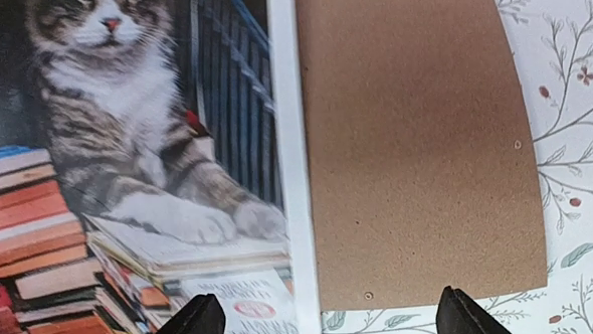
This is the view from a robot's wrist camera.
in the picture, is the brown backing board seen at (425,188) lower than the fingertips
No.
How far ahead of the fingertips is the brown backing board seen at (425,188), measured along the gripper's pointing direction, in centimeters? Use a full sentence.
To be level with the brown backing board seen at (425,188), the gripper must still advance 10.5 cm.
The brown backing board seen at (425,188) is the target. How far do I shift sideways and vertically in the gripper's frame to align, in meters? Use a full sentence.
To center the brown backing board seen at (425,188) on the tool axis, the gripper moves 0.061 m right and 0.026 m down.
